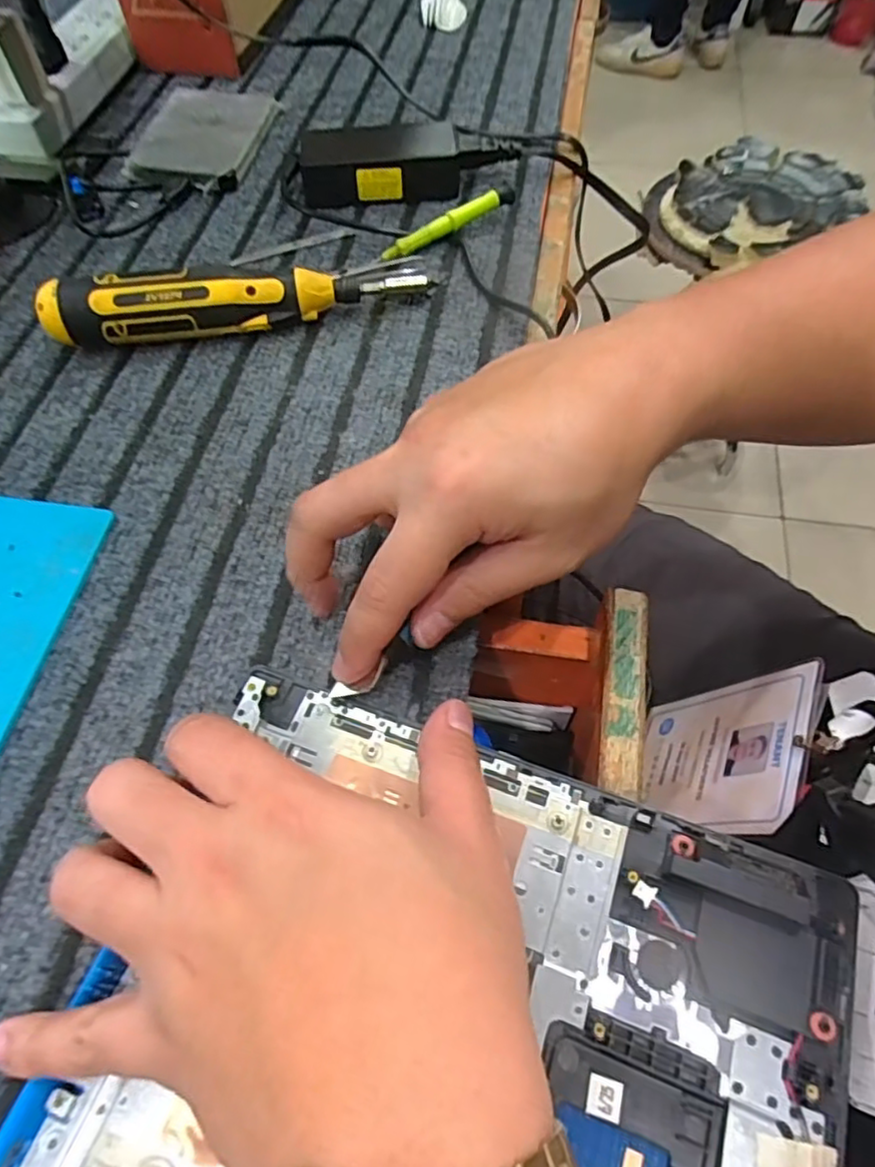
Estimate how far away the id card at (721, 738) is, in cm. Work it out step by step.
Edge pixels: (644, 740), (812, 739)
Actual size across the view ≈ 9.3 cm
Size in pixels = √((812 - 644)² + (740 - 739)²) = 168 px
Focal length ≈ 650 px
Depth = focal length × actual size / size in pixels = 650 × 9.3 / 168 = 36.0 cm
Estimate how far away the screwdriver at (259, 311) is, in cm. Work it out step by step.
Edge pixels: (35, 314), (429, 291)
Actual size across the view ≈ 23.1 cm
Size in pixels = √((429 - 35)² + (314 - 291)²) = 395 px
Depth = focal length × actual size / size in pixels = 650 × 23.1 / 395 = 38.0 cm
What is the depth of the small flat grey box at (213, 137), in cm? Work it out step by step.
Edge pixels: (127, 175), (281, 107)
Actual size across the view ≈ 12.7 cm
Size in pixels = √((281 - 127)² + (175 - 107)²) = 168 px
Depth = focal length × actual size / size in pixels = 650 × 12.7 / 168 = 49.1 cm
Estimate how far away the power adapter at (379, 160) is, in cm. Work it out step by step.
Edge pixels: (300, 171), (459, 161)
Actual size across the view ≈ 11.1 cm
Size in pixels = √((459 - 300)² + (171 - 161)²) = 159 px
Depth = focal length × actual size / size in pixels = 650 × 11.1 / 159 = 45.4 cm
